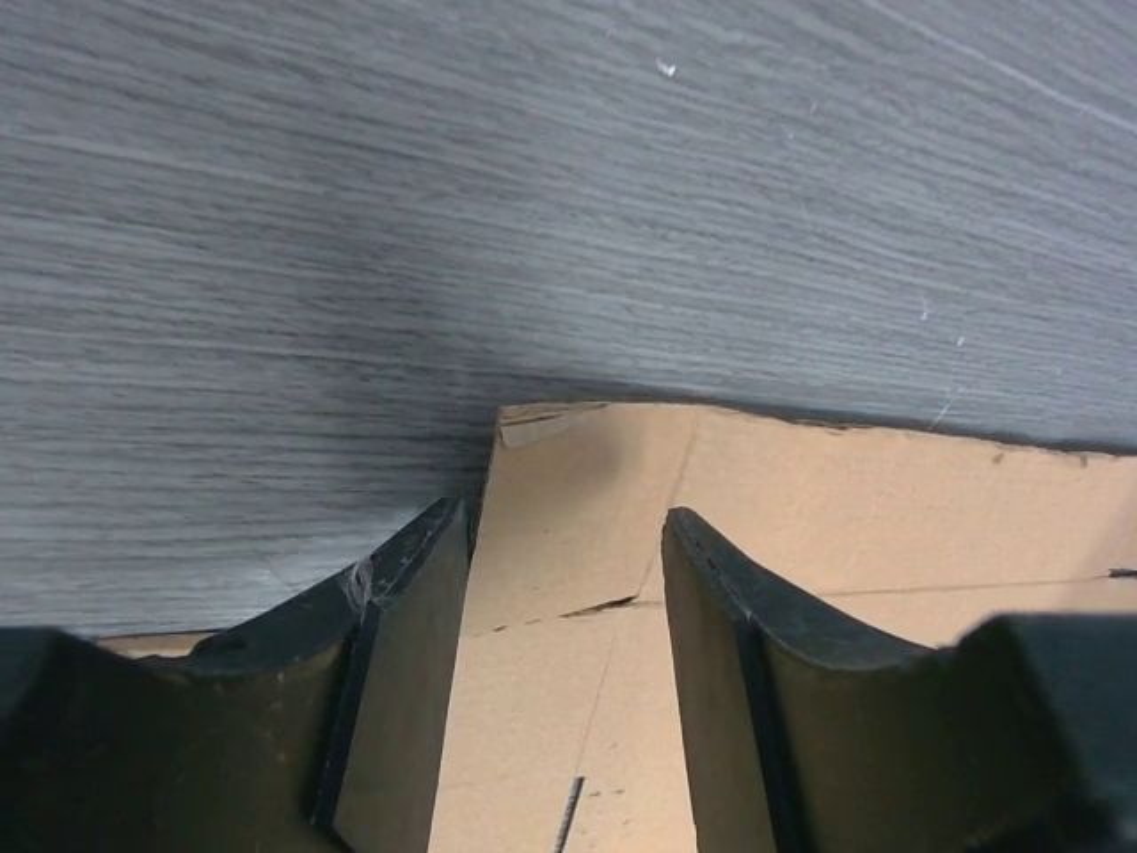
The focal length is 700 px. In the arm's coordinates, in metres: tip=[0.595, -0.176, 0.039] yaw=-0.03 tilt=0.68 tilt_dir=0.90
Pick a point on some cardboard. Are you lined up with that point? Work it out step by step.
Cardboard: at (926, 534)
Where the gripper would land, going straight down: (535, 486)
Error right in the image ≈ 0.141 m
Error up in the image ≈ -0.044 m
Image right, in the arm's axes = (cos(yaw), sin(yaw)) = (cos(-0.03), sin(-0.03)) = (1.000, -0.030)
Image up, in the arm's axes = (-sin(yaw), cos(yaw)) = (0.030, 1.000)
Move = error right × image right + error up × image up = 0.141 × (1.000, -0.030) + (-0.044) × (0.030, 1.000) = (0.140, -0.048) m
Goal = tip + move = (0.595, -0.176) + (0.140, -0.048) = (0.735, -0.224) m
Distance to move = √(0.140² + (-0.048)²) = 0.148 m
Lined up (within 0.02 m)? 0.148 ≥ 0.02, so no
